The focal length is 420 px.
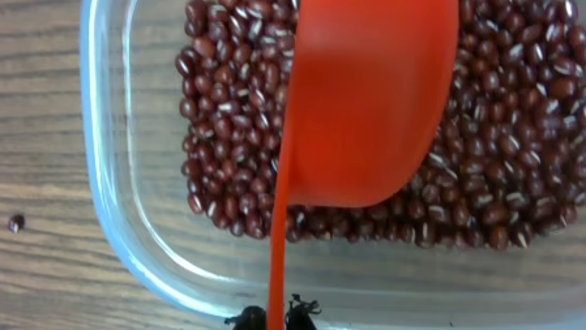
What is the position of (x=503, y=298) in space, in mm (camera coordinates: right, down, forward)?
(91, 58, 182)

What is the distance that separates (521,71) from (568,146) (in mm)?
28

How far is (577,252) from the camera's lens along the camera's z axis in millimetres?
177

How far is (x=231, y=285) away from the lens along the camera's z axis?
0.192m

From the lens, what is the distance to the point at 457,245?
142 mm

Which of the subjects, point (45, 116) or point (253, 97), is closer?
point (253, 97)

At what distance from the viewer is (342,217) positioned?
0.147 meters

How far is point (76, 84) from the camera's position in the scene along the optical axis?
185 millimetres

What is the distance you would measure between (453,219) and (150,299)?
14.0cm

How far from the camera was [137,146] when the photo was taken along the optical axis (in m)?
0.186

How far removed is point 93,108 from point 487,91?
6.18 inches

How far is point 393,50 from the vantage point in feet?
0.338

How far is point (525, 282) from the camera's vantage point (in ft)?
0.593

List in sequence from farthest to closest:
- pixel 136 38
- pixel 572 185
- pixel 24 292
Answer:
pixel 24 292, pixel 136 38, pixel 572 185

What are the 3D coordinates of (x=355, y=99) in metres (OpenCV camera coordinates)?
(0.015, -0.016, 0.105)

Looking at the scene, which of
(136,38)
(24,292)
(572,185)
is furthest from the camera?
(24,292)

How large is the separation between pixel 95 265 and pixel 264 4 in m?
0.143

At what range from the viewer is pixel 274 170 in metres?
0.143

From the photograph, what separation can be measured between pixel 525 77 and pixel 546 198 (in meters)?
0.039

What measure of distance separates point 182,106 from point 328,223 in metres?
0.065

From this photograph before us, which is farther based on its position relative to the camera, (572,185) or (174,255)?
(174,255)

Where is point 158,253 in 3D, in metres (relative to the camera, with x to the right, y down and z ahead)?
(-0.062, 0.041, 0.192)

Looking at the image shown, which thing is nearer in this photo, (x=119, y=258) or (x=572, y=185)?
(x=572, y=185)
